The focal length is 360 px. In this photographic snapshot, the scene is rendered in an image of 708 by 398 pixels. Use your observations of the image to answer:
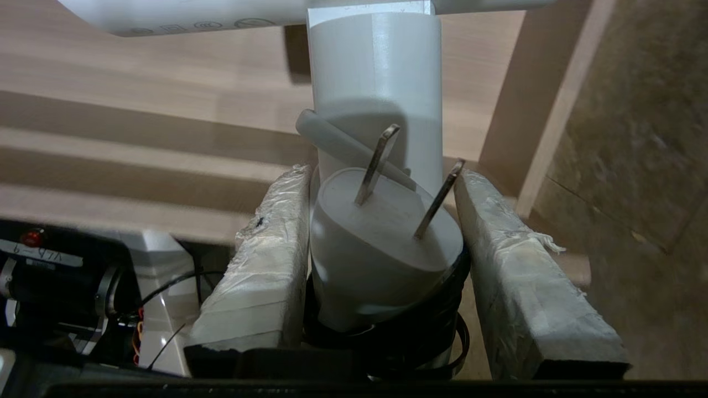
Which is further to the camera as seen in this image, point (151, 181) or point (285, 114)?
point (285, 114)

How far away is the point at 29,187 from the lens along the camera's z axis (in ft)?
0.920

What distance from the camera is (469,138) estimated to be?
45.8 cm

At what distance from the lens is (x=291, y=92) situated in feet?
1.421

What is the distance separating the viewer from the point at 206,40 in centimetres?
40.7

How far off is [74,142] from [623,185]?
56.1 cm

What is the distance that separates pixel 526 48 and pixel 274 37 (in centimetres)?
28.2

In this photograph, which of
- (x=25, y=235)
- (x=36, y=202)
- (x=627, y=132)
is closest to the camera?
(x=36, y=202)

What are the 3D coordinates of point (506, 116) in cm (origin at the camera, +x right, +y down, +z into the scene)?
(17.6, -9.7, 41.3)

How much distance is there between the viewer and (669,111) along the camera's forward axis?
344mm

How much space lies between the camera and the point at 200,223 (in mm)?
286

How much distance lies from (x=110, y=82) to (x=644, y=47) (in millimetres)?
605

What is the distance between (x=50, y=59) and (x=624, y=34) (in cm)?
66.3

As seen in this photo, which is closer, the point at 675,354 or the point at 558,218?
the point at 675,354

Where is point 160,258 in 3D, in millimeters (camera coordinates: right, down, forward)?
(-292, 88, 536)

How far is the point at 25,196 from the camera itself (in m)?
0.273

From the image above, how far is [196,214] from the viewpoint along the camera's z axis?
29.0 centimetres
